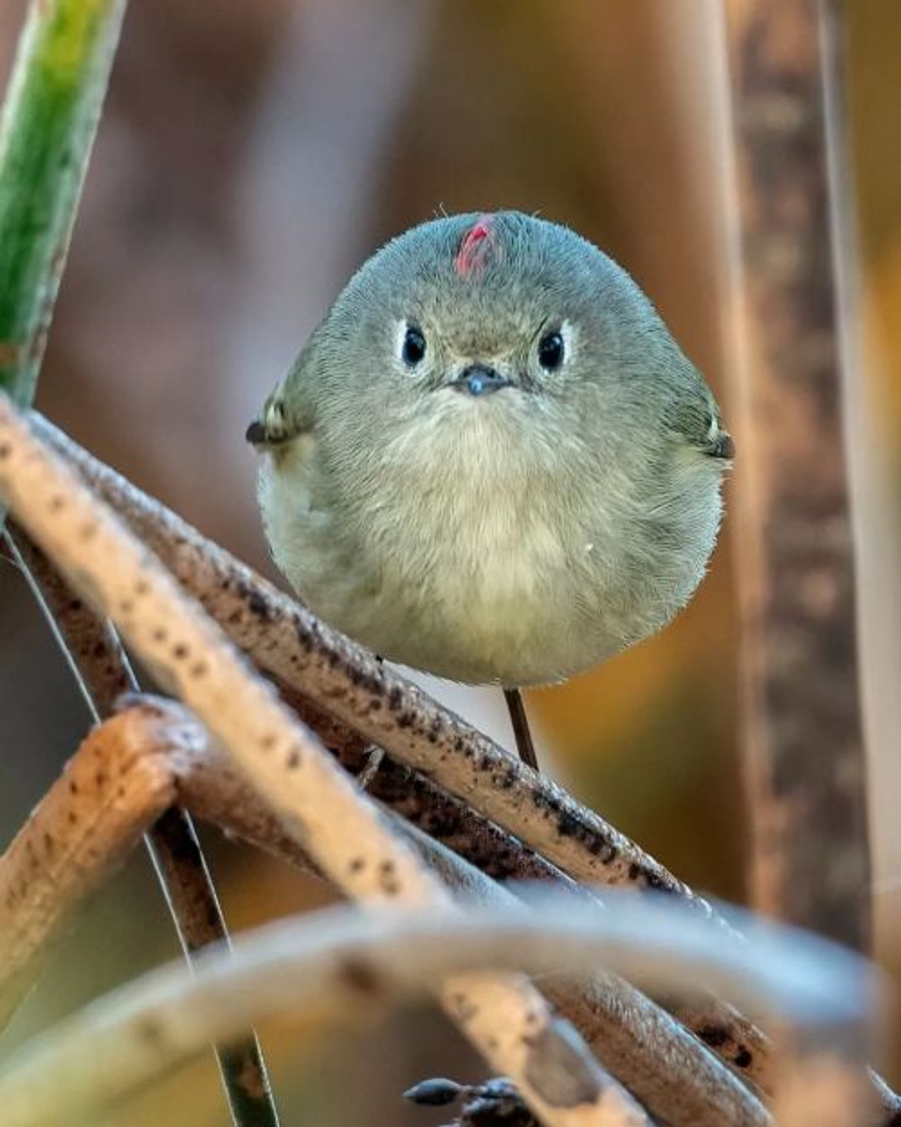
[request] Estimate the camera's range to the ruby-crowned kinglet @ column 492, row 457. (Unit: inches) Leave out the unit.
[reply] 12.6
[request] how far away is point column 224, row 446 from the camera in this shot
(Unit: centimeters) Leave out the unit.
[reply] 43.6
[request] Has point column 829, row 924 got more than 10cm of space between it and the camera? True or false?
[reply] true
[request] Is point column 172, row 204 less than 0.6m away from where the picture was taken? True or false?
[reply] true
